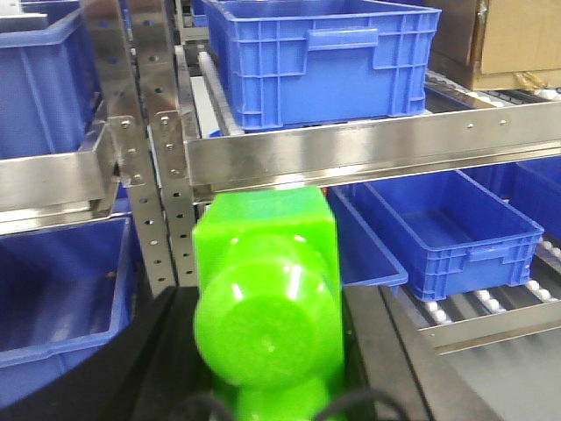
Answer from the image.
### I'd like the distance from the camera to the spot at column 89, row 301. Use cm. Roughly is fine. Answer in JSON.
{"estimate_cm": 119}

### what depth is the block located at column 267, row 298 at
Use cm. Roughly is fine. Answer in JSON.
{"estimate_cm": 8}

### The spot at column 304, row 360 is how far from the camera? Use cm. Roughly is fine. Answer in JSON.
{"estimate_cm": 9}

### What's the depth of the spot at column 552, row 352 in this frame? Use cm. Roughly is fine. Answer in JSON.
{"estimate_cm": 121}

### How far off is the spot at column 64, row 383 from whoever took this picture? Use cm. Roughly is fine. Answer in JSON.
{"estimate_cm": 8}

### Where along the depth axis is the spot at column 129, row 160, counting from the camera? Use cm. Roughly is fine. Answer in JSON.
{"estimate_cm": 67}

